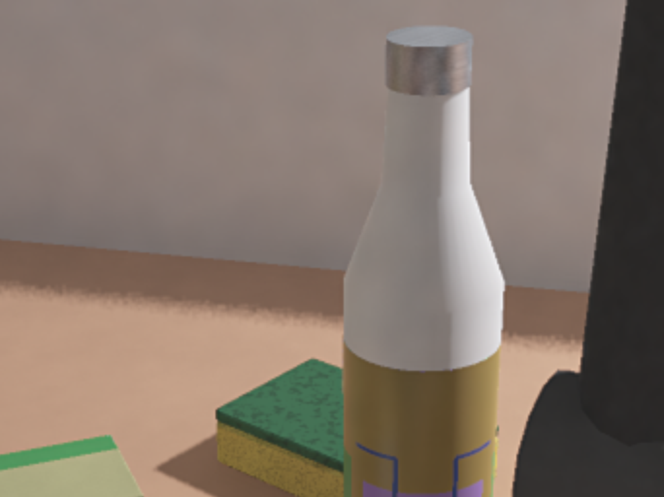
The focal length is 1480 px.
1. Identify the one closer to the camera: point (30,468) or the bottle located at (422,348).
the bottle located at (422,348)
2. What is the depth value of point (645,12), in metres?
0.439 meters
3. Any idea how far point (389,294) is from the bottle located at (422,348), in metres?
0.023 meters
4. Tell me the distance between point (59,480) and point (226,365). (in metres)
0.196 meters
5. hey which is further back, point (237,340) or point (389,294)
point (237,340)
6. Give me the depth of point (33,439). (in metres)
0.731 meters
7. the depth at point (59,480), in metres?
0.624 meters
